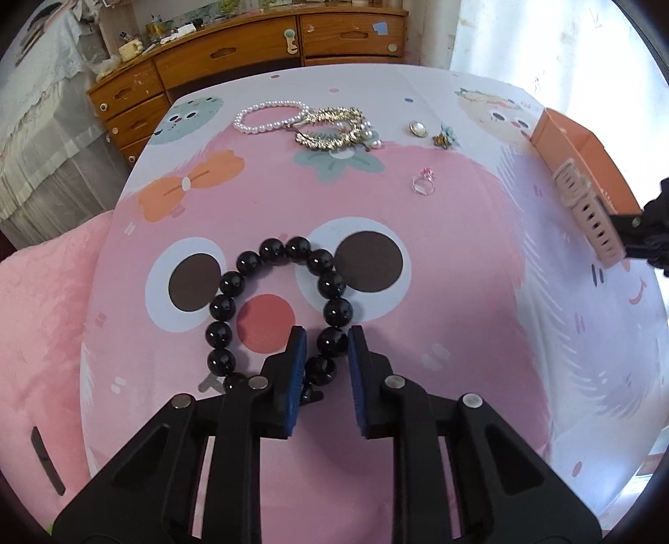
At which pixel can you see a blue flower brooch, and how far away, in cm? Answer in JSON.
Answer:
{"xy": [448, 135], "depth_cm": 20.8}

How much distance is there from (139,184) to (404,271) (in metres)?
0.271

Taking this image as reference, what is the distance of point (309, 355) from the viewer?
0.134 metres

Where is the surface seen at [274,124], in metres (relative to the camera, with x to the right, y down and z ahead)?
(-0.054, -0.141, 0.228)

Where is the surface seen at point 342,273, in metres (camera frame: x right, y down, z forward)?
(0.009, 0.005, 0.156)

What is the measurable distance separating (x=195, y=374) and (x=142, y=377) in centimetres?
4.6

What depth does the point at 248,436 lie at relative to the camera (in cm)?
5.6

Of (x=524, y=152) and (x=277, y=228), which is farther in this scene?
(x=524, y=152)

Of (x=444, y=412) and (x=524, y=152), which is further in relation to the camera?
(x=524, y=152)

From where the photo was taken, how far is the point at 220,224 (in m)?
0.178

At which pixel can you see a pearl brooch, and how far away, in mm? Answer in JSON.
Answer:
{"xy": [418, 128], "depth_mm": 218}

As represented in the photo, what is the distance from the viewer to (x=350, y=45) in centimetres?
62.0

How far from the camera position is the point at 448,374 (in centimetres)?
12.5

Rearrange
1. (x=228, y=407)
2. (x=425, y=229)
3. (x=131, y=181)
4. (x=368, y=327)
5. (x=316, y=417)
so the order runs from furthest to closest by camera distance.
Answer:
(x=131, y=181)
(x=425, y=229)
(x=368, y=327)
(x=316, y=417)
(x=228, y=407)

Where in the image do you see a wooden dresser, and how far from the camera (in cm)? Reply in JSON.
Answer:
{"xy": [251, 55], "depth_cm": 61.1}

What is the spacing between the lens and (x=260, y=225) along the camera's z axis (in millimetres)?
176

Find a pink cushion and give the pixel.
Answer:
(42, 335)

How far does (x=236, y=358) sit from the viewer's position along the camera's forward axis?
135mm

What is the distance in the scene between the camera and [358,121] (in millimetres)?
226

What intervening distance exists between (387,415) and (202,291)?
0.136 meters

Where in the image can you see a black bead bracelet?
[271, 306]

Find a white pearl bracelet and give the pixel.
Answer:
(267,116)

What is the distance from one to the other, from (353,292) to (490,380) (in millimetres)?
103
